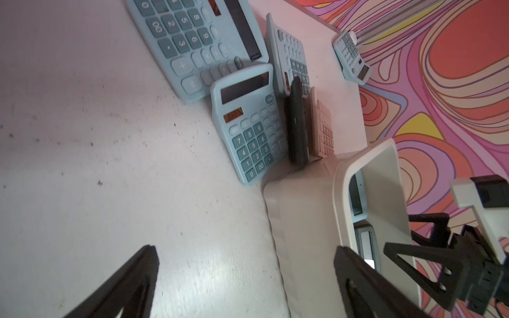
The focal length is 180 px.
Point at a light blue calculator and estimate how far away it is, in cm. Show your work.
Pixel: (246, 119)
Edge pixels: (238, 71), (258, 178)
Size in the image = √((258 − 238)² + (178 − 71)²) = 109 px
Physical size ≈ 14.4 cm
Distance = focal length × physical size / size in the image = 180 × 14.4 / 109 = 23.8 cm
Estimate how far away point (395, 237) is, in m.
0.320
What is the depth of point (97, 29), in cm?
17.6
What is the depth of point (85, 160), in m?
0.162
